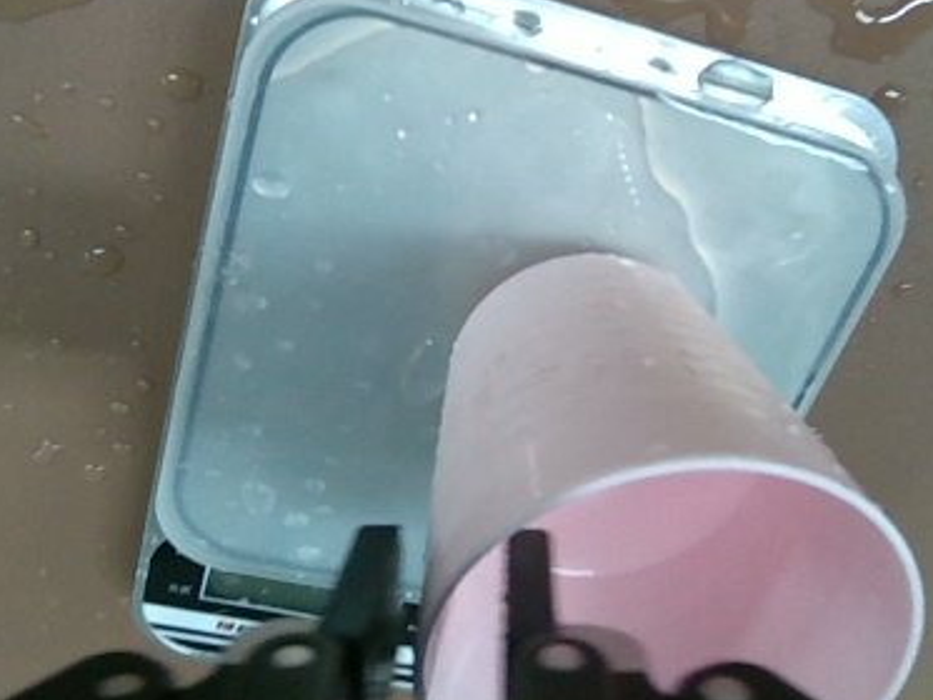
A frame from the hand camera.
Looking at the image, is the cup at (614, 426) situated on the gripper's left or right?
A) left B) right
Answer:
B)
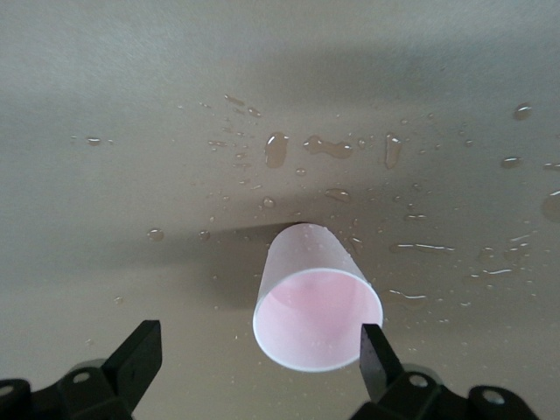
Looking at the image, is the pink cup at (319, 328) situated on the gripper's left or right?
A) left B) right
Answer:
B)
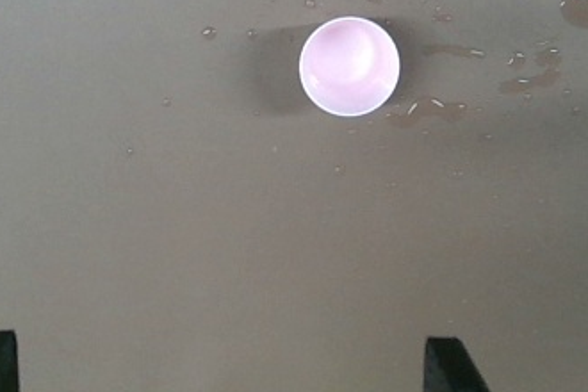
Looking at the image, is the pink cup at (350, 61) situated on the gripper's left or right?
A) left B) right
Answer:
B)
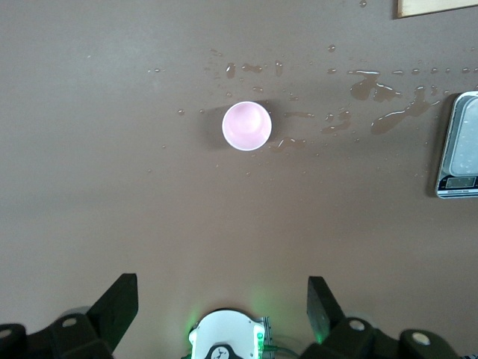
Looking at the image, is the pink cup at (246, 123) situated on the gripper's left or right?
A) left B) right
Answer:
B)
